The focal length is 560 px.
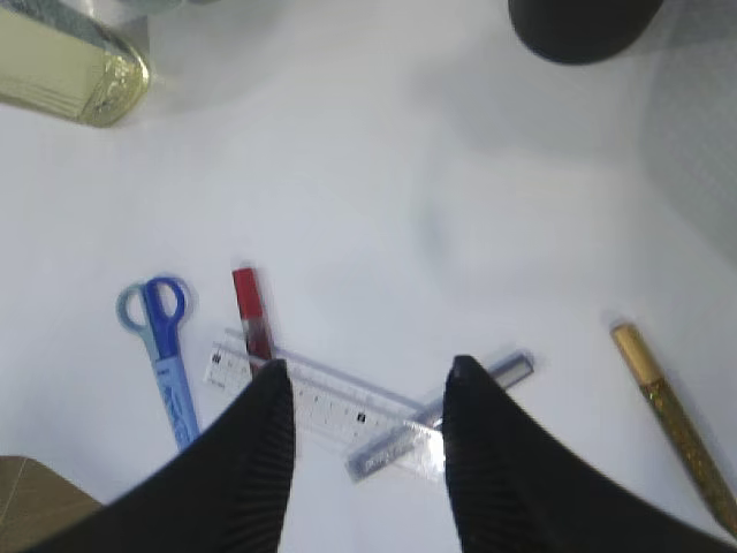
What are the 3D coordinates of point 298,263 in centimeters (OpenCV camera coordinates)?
(-4.6, 0.5, 36.1)

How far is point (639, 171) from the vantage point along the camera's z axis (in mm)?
313

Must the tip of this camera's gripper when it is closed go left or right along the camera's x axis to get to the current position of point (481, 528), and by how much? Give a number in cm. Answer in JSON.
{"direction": "right", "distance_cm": 1.9}

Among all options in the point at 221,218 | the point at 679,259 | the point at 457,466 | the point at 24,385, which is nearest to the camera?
the point at 457,466

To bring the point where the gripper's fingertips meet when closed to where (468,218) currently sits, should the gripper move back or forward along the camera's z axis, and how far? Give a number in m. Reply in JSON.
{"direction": "forward", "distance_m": 0.214}

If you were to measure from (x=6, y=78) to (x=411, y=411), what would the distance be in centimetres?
29.1

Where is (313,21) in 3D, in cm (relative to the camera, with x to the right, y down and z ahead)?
(-3.6, -14.6, 35.5)

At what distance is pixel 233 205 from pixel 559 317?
214 millimetres

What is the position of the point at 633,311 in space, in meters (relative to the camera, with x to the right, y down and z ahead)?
(0.146, 0.031, 0.315)

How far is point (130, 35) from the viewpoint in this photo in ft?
1.261

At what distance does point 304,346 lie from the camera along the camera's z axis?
36.2cm

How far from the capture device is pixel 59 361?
40.6cm

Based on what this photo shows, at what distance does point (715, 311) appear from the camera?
305 mm

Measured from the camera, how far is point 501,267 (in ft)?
1.086

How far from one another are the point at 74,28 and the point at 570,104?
0.283 metres

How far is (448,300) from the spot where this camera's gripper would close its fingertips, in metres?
0.223

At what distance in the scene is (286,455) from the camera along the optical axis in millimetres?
107

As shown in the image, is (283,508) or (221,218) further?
(221,218)

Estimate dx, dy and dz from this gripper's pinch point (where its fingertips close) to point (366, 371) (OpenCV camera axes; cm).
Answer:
(-0.1, 4.7, 23.1)

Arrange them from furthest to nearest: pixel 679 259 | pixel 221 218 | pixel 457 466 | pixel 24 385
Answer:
pixel 24 385 → pixel 221 218 → pixel 679 259 → pixel 457 466

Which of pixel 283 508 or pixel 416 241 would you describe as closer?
pixel 283 508

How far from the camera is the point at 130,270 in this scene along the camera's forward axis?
1.280ft

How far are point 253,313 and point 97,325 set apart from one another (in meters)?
0.124

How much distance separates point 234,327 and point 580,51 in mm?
264

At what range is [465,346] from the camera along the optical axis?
337mm

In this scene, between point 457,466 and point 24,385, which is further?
point 24,385

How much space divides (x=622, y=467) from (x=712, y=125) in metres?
0.193
